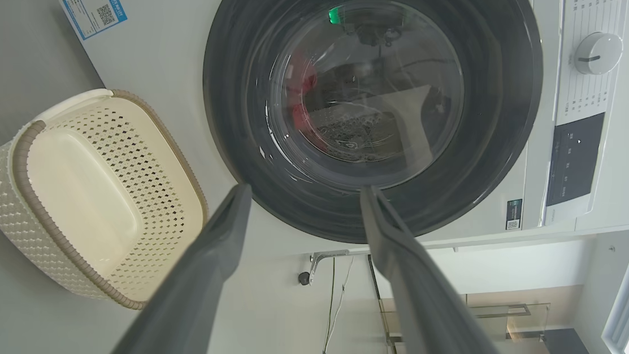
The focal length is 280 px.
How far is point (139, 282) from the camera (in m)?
0.43
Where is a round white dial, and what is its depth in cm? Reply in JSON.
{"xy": [597, 53], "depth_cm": 33.9}
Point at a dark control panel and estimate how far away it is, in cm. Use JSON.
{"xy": [573, 157], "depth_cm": 41.7}
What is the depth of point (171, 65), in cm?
42.5
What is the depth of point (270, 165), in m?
0.47
